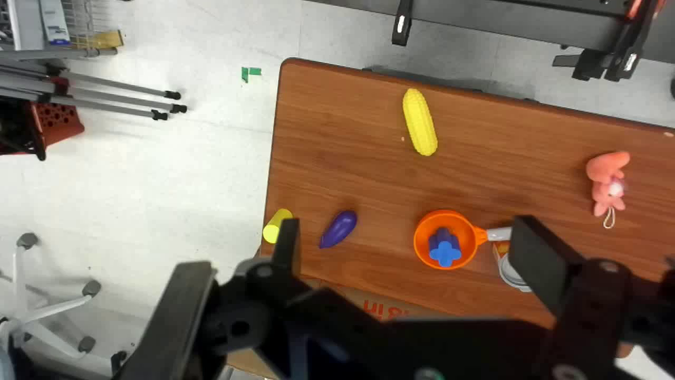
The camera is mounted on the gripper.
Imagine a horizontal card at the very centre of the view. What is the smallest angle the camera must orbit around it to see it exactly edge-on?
66°

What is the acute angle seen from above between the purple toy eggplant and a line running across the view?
51°

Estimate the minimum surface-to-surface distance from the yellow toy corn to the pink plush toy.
195 millimeters

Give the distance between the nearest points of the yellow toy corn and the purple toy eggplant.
138 millimeters

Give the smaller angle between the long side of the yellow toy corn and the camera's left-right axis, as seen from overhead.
68°

